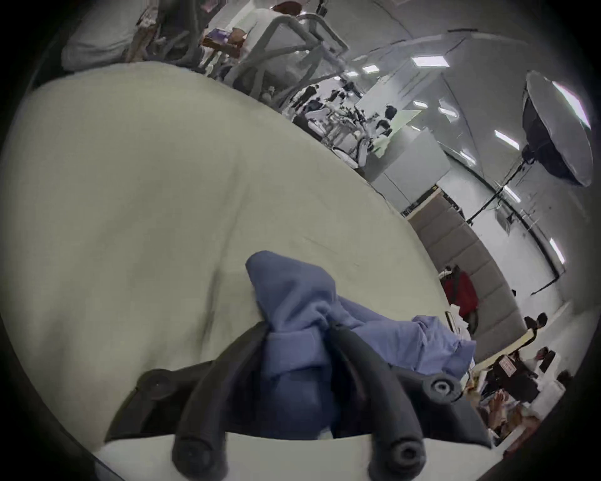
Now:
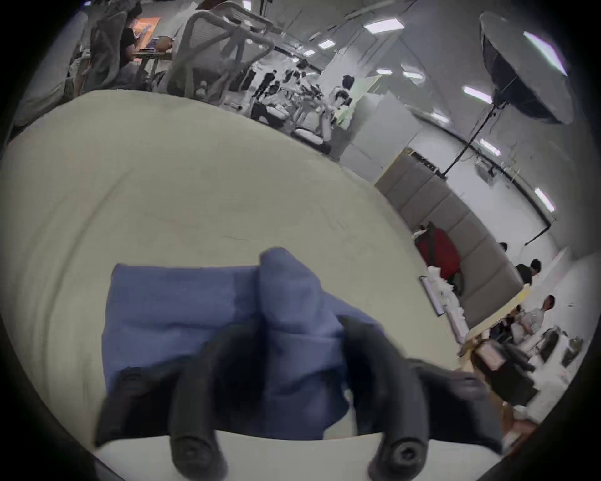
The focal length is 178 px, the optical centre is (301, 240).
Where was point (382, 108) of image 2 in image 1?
[418, 143]
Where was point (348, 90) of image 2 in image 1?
[390, 121]
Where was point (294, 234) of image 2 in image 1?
[382, 268]
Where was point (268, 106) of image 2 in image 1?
[309, 121]
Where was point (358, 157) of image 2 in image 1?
[389, 187]
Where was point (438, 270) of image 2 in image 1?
[457, 308]
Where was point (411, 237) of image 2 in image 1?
[437, 276]
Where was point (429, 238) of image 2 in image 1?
[453, 279]
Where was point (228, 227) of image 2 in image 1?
[351, 258]
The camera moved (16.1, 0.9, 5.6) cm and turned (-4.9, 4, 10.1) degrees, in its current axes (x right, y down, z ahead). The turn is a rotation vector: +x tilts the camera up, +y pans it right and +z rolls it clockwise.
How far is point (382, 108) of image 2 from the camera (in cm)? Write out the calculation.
In image 1: (418, 143)
Lens distortion: too large to triangulate
Estimated depth ≈ 221.4 cm
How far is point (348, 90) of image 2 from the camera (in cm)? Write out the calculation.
In image 1: (390, 121)
Lens distortion: too large to triangulate
Estimated depth ≈ 204.8 cm
